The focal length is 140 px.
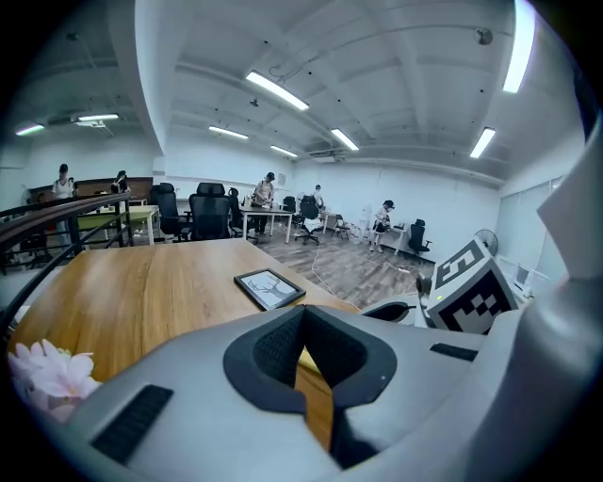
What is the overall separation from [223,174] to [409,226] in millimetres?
6627

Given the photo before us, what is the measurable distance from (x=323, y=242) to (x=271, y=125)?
14.151 feet

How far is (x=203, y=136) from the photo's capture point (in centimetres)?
373.0

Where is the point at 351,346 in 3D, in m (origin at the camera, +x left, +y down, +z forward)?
(-0.026, 0.056, 0.061)

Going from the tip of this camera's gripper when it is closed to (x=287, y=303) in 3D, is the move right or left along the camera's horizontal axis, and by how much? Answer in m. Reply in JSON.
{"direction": "left", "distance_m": 0.049}

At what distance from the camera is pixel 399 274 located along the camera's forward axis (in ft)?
8.362

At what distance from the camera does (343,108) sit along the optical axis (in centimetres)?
289.2

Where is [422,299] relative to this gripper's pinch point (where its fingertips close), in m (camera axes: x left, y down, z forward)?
(-0.126, 0.015, 0.013)

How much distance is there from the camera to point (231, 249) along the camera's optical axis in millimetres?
725

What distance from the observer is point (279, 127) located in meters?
4.199

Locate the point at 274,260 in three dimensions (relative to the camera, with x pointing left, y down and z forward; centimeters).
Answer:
(13.3, 10.9, 68.7)

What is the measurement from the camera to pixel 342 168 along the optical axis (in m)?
5.140

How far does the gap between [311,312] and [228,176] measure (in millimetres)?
5965

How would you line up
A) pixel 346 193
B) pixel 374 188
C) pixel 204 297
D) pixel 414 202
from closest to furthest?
pixel 204 297, pixel 414 202, pixel 374 188, pixel 346 193

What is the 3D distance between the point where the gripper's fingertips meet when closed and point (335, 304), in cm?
37.0

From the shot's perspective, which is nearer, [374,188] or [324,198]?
[374,188]

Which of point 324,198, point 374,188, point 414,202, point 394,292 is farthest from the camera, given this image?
point 324,198

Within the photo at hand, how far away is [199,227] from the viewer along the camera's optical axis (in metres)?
1.533

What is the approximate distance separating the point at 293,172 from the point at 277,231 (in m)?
3.627

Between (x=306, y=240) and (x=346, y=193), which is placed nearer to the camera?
(x=306, y=240)

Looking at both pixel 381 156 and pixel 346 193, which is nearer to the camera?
pixel 381 156

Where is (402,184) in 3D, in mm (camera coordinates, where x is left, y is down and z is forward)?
(-3255, -1724, 3873)

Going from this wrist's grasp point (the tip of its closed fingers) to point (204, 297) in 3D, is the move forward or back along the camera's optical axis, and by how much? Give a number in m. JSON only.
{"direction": "forward", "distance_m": 0.237}

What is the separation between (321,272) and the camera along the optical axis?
7.418ft

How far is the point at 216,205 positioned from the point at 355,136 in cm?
499.8

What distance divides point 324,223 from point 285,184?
10.078 feet

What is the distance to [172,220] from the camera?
188.3 cm
